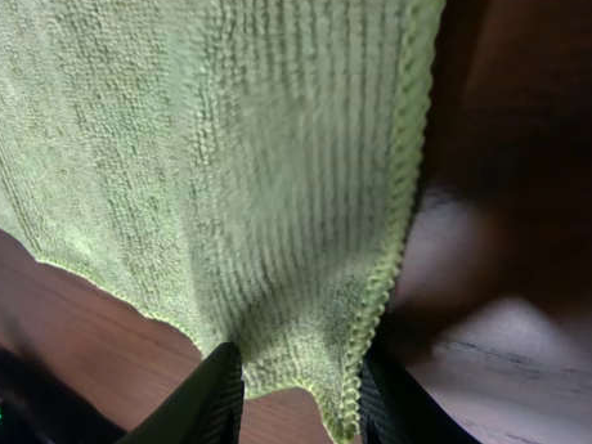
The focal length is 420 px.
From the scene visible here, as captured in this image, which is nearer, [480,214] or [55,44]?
[480,214]

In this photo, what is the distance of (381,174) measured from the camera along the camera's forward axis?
6.7 centimetres

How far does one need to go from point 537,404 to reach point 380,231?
0.043m

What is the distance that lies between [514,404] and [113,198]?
0.346 ft

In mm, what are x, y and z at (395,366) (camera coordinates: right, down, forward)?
(19, 27, 79)

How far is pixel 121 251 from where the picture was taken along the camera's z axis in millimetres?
124

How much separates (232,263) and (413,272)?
0.131 ft

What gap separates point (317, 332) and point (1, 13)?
110mm

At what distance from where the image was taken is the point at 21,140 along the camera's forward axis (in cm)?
13.0

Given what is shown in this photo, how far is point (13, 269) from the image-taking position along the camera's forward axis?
0.775ft

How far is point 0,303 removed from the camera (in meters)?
0.302

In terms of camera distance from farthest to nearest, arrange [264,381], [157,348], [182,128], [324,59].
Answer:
[157,348], [264,381], [182,128], [324,59]

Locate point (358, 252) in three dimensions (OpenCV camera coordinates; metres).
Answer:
(0.011, 0.006, 0.076)

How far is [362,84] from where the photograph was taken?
6.1 centimetres

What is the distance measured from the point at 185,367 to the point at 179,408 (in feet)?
0.343

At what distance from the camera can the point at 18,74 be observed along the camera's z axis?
0.368ft

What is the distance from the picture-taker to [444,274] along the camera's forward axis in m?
0.072

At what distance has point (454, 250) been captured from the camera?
0.226 ft

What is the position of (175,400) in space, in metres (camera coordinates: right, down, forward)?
(-0.019, 0.028, 0.064)

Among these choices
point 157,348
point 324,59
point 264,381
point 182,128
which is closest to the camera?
point 324,59

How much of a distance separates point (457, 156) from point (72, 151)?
10.0cm

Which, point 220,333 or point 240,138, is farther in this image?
point 220,333

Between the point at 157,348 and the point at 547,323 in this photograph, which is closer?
the point at 547,323
